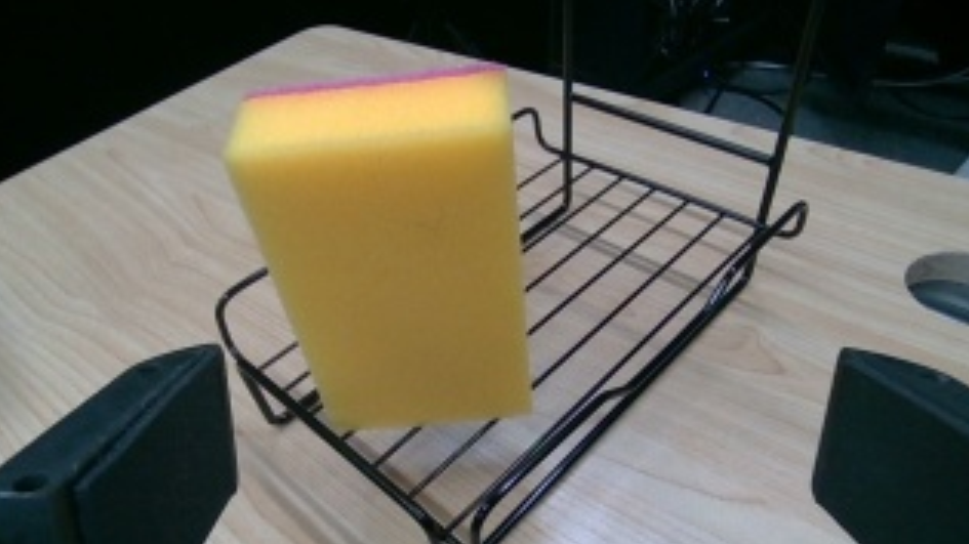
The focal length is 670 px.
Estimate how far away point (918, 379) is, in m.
0.082
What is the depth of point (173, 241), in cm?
39.5
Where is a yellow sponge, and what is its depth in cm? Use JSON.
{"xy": [367, 161], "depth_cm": 15.8}
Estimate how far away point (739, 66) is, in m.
1.726
